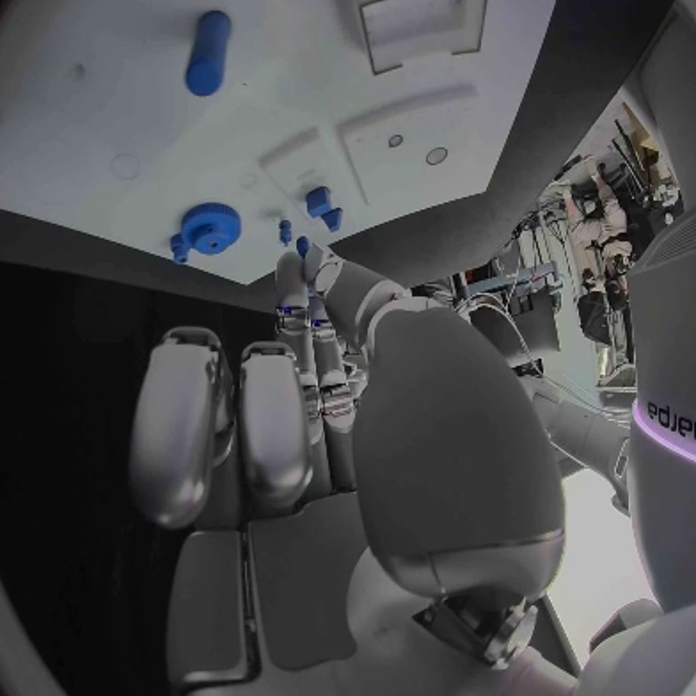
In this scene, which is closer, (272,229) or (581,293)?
(272,229)

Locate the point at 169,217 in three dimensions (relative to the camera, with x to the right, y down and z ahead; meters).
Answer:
(-0.172, -0.099, 0.180)

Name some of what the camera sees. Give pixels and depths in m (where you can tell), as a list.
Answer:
- gear [210,224]: 0.196 m
- cylinder [206,55]

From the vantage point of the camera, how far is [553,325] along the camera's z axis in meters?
1.17

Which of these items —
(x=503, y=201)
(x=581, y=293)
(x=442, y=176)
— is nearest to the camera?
(x=442, y=176)

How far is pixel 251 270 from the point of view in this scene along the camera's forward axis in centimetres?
34.1

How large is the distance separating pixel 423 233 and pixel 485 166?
0.17 meters

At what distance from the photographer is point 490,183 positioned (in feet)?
0.85

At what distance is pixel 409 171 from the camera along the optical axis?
0.21 m

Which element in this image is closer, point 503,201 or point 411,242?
point 503,201

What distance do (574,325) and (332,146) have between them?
3.48 meters

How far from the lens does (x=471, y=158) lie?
20.5 cm

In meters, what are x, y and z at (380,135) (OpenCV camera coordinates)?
(0.024, -0.139, 0.163)

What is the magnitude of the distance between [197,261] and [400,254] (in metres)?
0.35

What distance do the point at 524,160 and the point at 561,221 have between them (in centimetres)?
329.2

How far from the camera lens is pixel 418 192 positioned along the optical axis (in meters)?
0.25

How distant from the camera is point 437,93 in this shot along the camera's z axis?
0.13 m

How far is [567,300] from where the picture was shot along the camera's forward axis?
214.6 centimetres
